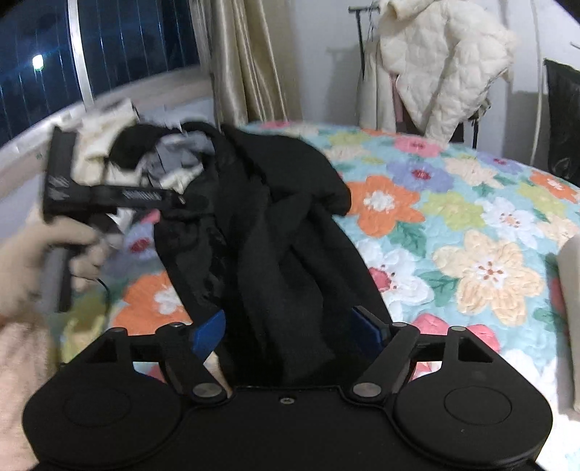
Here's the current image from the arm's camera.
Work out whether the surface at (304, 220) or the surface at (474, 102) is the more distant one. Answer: surface at (474, 102)
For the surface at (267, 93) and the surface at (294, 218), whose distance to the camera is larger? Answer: surface at (267, 93)
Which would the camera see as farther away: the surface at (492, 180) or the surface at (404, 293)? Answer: surface at (492, 180)
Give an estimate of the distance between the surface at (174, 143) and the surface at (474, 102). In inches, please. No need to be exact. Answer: 37
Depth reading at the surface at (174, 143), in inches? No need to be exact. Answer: 20
